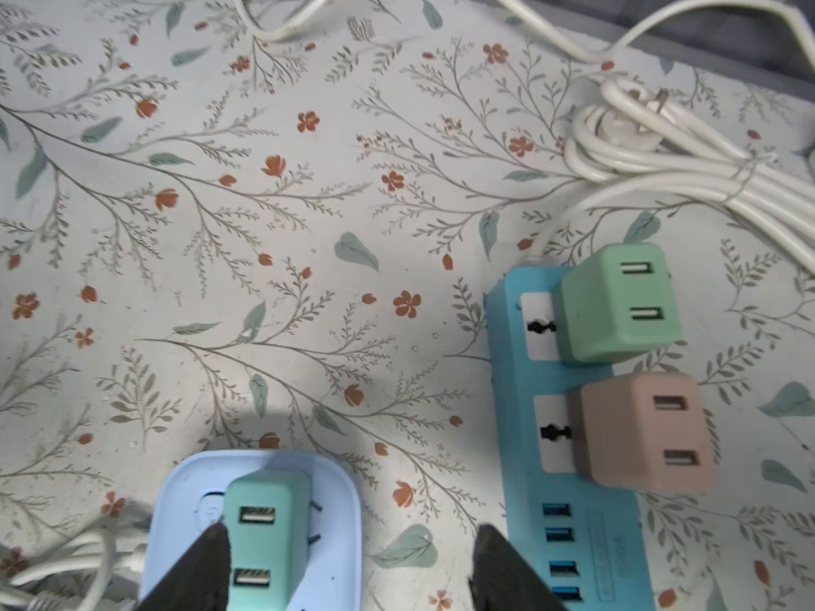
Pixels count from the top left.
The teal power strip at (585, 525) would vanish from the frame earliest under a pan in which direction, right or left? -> left
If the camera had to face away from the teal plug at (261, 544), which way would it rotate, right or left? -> right
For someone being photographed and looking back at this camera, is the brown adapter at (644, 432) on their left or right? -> left
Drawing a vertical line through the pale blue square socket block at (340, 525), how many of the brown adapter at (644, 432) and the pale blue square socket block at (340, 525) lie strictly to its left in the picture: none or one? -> none
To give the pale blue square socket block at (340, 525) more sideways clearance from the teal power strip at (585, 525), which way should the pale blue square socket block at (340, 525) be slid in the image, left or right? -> left
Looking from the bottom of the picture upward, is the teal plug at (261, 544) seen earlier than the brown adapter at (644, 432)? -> yes
